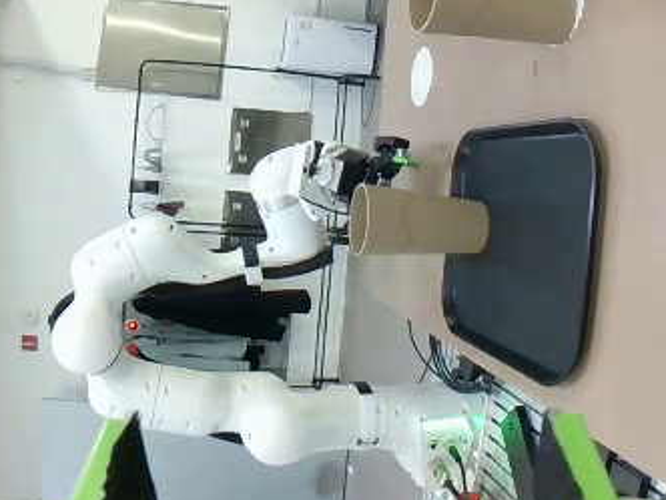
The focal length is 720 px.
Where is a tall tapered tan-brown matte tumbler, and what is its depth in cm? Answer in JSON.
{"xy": [394, 223], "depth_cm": 81.9}
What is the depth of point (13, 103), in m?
4.50
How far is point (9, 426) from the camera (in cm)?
468.2
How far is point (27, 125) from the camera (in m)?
4.52
